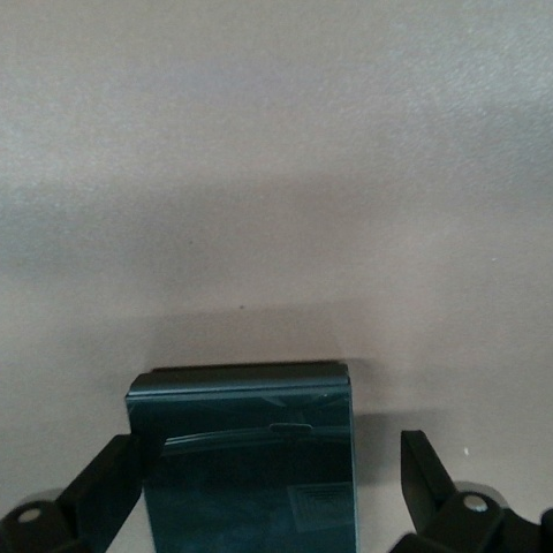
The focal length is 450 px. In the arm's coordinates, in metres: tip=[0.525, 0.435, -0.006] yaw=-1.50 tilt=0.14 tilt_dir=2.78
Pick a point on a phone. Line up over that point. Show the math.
Phone: at (245, 462)
Where the gripper would land: (270, 440)
Error right in the image ≈ -0.005 m
Error up in the image ≈ 0.006 m (as if seen from straight overhead; perspective puts the point's pixel below the landing spot)
Image right, in the arm's axes = (cos(yaw), sin(yaw)) = (cos(-1.50), sin(-1.50)) = (0.071, -0.997)
Image up, in the arm's axes = (-sin(yaw), cos(yaw)) = (0.997, 0.071)
Move = error right · image right + error up · image up = -0.005 · (0.071, -0.997) + 0.006 · (0.997, 0.071) = (0.006, 0.005) m
New position = tip + move = (0.525, 0.435) + (0.006, 0.005) = (0.531, 0.440) m
Length of the move = √(0.006² + 0.005²) = 0.008 m
Lined up to begin with (within 0.02 m)? 0.008 < 0.02, so yes
